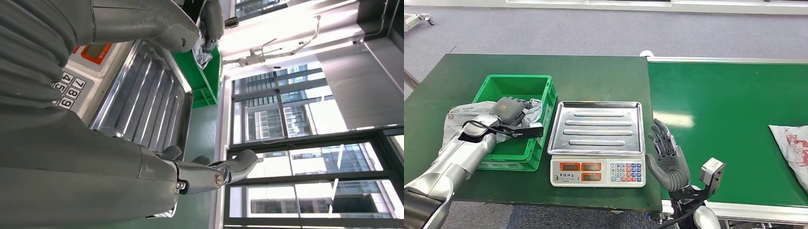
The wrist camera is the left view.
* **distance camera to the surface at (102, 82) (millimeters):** 301
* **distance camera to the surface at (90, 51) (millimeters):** 306
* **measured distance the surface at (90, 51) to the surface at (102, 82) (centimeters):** 5.3
